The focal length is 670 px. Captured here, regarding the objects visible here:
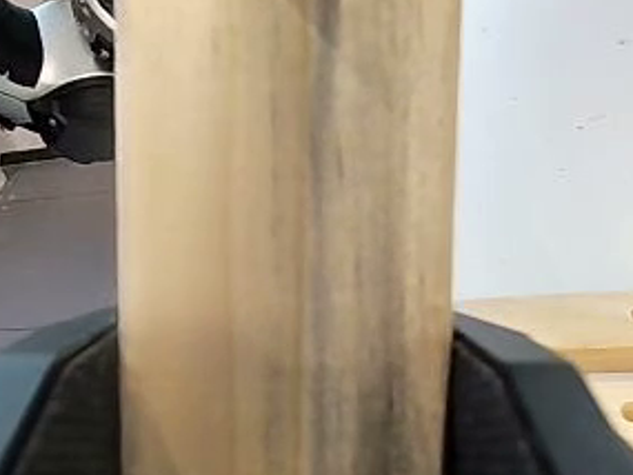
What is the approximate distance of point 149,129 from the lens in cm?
8.2

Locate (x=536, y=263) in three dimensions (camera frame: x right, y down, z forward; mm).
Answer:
(119, 14, 365)

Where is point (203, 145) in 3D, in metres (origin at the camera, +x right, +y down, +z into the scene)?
(-0.013, -0.011, 0.080)

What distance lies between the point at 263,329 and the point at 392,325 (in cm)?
1.5

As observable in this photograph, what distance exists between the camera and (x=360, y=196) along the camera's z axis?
8.0 cm

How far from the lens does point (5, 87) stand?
38.3 cm

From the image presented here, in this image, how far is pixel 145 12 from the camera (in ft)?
0.268

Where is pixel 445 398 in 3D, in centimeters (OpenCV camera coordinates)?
(1.6, 2.0, 8.1)

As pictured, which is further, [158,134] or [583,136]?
[583,136]

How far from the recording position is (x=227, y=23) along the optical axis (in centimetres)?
8.0

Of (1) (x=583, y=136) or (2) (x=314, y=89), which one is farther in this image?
(1) (x=583, y=136)

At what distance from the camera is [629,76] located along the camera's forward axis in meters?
0.459

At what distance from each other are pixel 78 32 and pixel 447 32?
350 mm

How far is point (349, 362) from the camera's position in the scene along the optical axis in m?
0.081

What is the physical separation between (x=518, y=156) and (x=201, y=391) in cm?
38.3

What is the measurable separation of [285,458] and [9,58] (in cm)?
36.1

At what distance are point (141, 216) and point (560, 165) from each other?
37.6 centimetres

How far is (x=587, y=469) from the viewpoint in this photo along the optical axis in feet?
0.197

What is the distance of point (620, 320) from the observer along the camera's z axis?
11.89 inches

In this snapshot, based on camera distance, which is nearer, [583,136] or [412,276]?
[412,276]
